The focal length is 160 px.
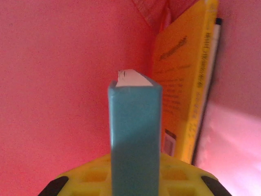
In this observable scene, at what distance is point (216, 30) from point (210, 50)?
0.066ft

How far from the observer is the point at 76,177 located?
0.204ft

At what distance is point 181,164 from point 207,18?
0.145 metres

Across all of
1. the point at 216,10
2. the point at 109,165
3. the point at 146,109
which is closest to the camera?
the point at 146,109

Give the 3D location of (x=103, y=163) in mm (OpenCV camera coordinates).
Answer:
(-12, 29, 74)

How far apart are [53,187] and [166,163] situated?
4.6 centimetres

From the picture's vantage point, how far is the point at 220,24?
161 millimetres

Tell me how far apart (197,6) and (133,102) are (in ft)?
0.560

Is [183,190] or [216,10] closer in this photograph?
[183,190]

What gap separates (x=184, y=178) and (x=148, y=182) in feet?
0.071

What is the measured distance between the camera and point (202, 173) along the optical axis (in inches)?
2.49

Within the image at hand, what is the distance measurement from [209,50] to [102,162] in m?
0.145

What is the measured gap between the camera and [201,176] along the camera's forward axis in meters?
0.061

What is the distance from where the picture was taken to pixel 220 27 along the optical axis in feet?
0.529

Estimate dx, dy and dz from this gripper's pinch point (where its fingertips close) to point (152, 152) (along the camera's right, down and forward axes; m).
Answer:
(0.005, -0.018, -0.044)

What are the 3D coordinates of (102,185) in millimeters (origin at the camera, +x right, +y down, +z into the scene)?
(-10, 31, 58)

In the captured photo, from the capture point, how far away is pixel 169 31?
22.5 cm

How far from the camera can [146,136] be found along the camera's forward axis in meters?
0.049

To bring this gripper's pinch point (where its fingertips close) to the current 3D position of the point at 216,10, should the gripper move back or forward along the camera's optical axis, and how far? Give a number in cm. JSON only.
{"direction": "forward", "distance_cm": 6.1}

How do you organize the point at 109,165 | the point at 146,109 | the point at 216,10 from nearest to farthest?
the point at 146,109, the point at 109,165, the point at 216,10

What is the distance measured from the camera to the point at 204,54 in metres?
0.157

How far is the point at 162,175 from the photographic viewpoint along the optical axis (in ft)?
0.223

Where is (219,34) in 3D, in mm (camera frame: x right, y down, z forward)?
(91, -66, 162)

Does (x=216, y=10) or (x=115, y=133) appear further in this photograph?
(x=216, y=10)

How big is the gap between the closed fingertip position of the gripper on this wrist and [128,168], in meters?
0.045

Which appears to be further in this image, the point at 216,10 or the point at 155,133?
the point at 216,10
